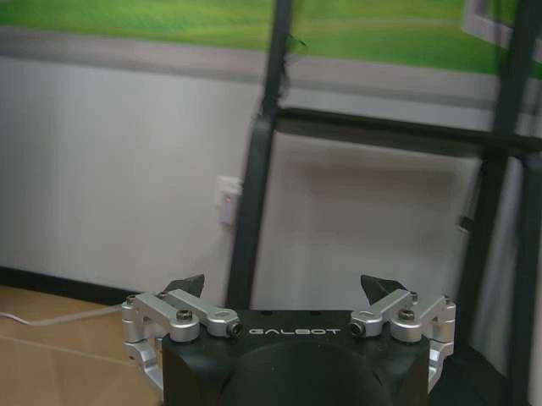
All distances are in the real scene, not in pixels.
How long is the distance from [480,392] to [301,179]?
1.996 feet

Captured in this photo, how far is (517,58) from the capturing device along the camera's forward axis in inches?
26.90

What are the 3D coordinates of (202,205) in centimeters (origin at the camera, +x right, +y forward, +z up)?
(-17.3, 92.4, 0.0)

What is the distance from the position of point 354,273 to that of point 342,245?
82 mm

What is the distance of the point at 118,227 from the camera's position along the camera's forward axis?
0.967 m

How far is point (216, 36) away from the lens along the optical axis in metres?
0.871

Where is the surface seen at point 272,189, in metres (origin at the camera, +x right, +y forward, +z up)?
(0.020, 0.894, 0.044)

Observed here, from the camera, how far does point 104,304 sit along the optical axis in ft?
3.203

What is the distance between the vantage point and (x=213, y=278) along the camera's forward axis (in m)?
0.940

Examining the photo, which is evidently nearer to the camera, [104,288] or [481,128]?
[481,128]

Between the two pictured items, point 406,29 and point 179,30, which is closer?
point 406,29

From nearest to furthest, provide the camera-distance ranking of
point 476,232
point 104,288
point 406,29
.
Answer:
1. point 476,232
2. point 406,29
3. point 104,288

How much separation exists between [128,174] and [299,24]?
0.618 metres

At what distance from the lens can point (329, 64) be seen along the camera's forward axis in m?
0.842

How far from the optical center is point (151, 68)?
90.3cm

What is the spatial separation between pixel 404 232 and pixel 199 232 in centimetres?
55.4

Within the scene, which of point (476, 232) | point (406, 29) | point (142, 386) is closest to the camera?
point (142, 386)

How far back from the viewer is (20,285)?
101.1 cm

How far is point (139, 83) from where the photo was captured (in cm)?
91.3

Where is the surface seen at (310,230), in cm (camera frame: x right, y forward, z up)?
(12.3, 89.4, -6.8)

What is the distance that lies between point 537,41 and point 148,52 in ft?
2.985

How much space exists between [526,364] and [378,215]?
420mm

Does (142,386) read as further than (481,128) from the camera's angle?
No
